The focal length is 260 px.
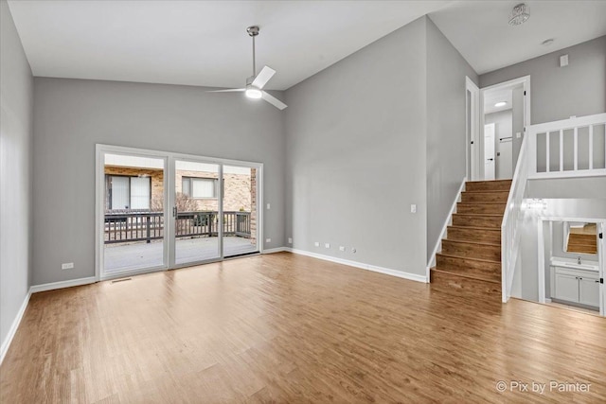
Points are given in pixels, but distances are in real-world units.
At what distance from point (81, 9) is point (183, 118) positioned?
2.64 m

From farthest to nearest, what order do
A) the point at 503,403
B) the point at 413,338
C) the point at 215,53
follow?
the point at 215,53 → the point at 413,338 → the point at 503,403

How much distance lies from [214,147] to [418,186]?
13.8 ft

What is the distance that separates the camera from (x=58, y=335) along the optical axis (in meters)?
2.61

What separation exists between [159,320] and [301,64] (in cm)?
512

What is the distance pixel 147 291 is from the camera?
12.6ft

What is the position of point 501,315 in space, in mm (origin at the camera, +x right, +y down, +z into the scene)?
(2259, 1294, 2967)

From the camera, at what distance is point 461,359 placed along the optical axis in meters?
2.14

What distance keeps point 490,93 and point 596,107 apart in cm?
211

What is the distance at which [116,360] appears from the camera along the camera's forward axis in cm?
219

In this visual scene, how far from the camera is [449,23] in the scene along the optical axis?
172 inches

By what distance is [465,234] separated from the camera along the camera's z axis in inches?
171

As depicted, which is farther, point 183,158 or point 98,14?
point 183,158

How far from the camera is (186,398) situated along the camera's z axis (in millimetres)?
1730

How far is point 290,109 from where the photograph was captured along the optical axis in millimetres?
6793

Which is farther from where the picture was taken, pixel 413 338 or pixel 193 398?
pixel 413 338

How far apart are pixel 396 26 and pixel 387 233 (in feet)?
11.6

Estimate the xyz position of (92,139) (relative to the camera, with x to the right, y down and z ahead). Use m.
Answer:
(-3.49, -1.04, 4.32)

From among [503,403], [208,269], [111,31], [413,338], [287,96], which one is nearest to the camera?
[503,403]

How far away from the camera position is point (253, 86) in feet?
12.1

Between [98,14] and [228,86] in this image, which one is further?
[228,86]

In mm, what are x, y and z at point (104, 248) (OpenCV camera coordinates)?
(-3459, 809, 4543)

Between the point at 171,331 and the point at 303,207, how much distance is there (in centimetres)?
416
